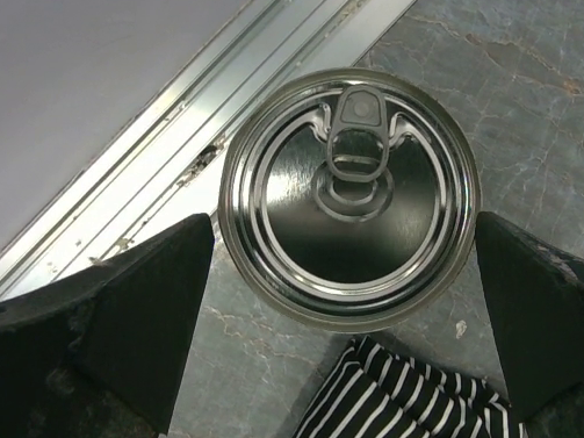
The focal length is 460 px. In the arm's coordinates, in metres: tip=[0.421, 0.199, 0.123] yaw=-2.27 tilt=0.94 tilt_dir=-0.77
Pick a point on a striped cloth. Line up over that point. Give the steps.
Striped cloth: pixel (381, 396)
Spot straight below the gripper: (341, 221)
Offset right in the image ≈ 0.026 m
Offset up in the image ≈ -0.093 m
Image right, in the arm's axes = (cos(yaw), sin(yaw)) = (cos(-2.27), sin(-2.27)) = (-0.644, -0.765)
Image up, in the arm's axes = (-sin(yaw), cos(yaw)) = (0.765, -0.644)
Move = offset right * image right + offset up * image up = 0.026 * (-0.644, -0.765) + (-0.093) * (0.765, -0.644) = (-0.088, 0.040) m
Target = tip + move = (0.421, 0.199) + (-0.088, 0.040) = (0.333, 0.239) m
Distance to move = sqrt((-0.088)^2 + 0.040^2) = 0.097 m
Lined up before moving (within 0.02 m)? 0.097 >= 0.02, so no
